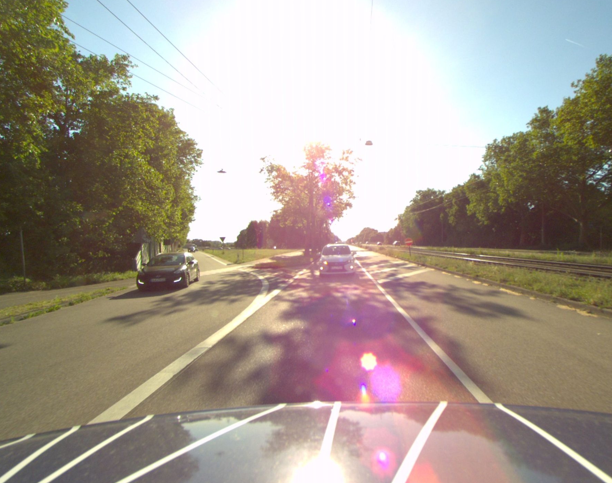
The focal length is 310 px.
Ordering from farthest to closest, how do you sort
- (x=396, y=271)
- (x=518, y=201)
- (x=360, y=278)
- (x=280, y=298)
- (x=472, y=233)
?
(x=472, y=233)
(x=518, y=201)
(x=396, y=271)
(x=360, y=278)
(x=280, y=298)

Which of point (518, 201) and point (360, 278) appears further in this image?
point (518, 201)

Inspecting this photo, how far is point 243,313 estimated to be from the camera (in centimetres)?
799

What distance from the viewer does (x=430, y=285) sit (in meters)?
11.0

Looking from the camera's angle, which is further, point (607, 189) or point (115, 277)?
point (607, 189)

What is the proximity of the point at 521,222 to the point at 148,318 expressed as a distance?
55213 mm

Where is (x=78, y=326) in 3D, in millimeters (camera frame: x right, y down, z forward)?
(-5182, 1968, 7819)

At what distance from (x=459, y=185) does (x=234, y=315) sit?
7904 centimetres

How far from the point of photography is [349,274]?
1575 centimetres

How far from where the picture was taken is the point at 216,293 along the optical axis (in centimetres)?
1199

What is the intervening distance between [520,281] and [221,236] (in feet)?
171

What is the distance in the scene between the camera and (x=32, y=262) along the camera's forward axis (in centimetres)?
1687

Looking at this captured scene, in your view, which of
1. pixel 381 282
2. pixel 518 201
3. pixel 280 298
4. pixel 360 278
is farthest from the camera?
pixel 518 201

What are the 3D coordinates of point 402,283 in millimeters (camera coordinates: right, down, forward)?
(3812, 1648, 11778)

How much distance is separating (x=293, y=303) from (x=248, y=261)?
85.5ft

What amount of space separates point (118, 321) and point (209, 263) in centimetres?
2689

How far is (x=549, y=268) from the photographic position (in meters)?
14.8

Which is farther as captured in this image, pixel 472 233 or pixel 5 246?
pixel 472 233

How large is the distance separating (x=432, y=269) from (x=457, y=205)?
5942 centimetres

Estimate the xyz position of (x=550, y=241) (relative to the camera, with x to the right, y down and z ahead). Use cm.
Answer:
(3670, 1, 4296)

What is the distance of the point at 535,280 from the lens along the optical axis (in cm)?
859

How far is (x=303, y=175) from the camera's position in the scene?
2900cm

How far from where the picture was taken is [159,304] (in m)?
10.2
